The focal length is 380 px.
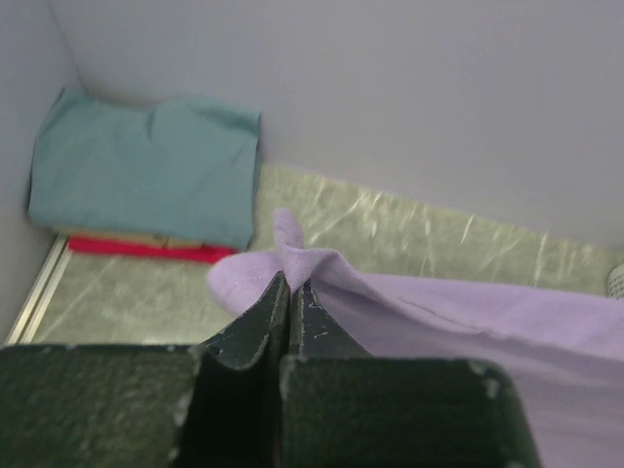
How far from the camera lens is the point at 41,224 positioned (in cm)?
52.0

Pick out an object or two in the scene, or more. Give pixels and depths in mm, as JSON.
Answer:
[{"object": "tan shirt", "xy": [126, 237], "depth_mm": 534}, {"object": "red shirt", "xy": [146, 250], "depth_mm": 552}, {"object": "teal folded shirt", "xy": [146, 172], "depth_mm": 531}]

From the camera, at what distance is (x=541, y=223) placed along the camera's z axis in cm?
69.2

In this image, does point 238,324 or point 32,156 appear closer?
point 238,324

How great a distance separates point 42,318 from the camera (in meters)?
0.51

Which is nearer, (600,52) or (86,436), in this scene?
(86,436)

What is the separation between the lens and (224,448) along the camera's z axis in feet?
0.16

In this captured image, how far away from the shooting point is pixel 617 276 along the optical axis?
673 millimetres

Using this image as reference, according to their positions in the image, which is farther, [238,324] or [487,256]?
[487,256]

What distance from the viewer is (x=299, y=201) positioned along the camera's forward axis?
2.135 ft

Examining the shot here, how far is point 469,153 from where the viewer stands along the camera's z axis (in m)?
0.57

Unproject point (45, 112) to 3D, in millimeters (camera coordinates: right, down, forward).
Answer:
(-363, -169, 516)

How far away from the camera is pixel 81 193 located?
0.51m

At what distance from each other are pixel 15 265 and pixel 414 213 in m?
0.62

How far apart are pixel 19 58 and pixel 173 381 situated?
1.910 ft

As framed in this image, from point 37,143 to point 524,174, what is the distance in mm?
707

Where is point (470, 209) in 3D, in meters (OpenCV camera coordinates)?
(0.290, -0.050, 0.690)

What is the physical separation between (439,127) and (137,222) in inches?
17.24
